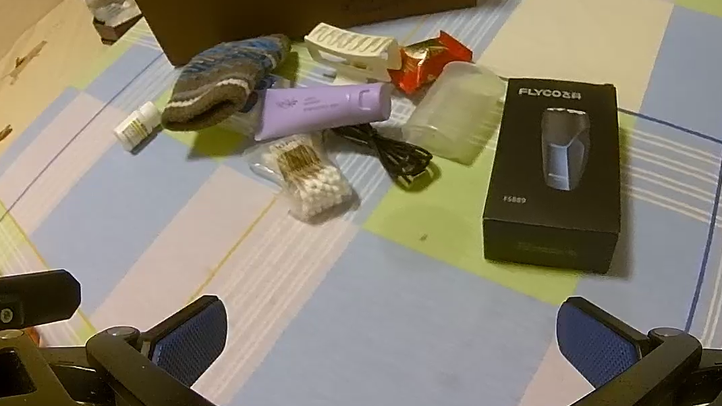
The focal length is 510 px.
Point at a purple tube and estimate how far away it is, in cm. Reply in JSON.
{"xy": [290, 110], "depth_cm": 38.5}
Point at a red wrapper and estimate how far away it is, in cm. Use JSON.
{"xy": [425, 61], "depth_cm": 41.2}
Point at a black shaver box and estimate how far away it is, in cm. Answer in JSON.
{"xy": [552, 211], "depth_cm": 27.5}
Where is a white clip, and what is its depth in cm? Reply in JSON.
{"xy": [372, 55], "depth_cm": 39.7}
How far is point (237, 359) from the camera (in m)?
0.299
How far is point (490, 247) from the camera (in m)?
0.300
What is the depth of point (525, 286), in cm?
29.7
